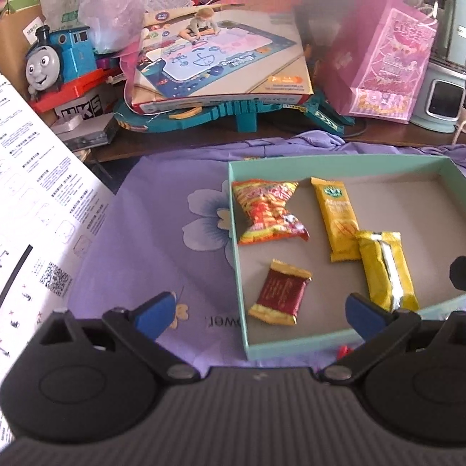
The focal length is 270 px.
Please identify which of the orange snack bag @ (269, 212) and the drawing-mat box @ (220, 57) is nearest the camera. Going with the orange snack bag.
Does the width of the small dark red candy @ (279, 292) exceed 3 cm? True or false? true
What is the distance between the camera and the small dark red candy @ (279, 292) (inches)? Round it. It's about 11 in away.
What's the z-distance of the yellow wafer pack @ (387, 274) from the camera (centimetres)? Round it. Roughly 26 cm from the viewpoint.
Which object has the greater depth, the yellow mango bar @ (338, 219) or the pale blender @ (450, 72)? Farther: the pale blender
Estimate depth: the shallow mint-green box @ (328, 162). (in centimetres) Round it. I'd say 36 cm.
